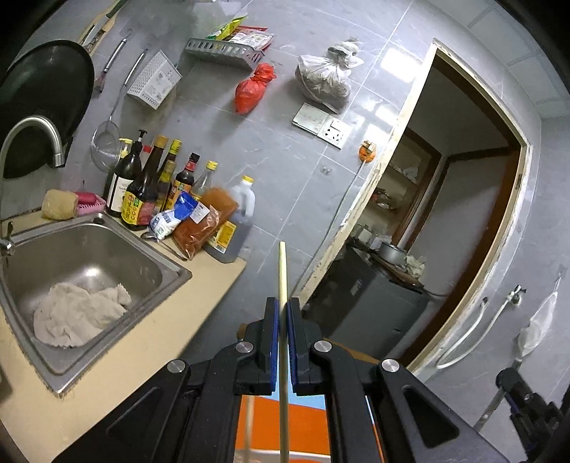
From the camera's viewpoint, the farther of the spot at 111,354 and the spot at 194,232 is the spot at 194,232.
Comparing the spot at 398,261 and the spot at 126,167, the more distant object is the spot at 398,261.
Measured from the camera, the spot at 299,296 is 74.5 cm away.
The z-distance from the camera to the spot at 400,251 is 137.8 cm.
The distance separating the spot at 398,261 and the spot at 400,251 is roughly 6.7 cm.
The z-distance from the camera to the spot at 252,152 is 63.3 cm.
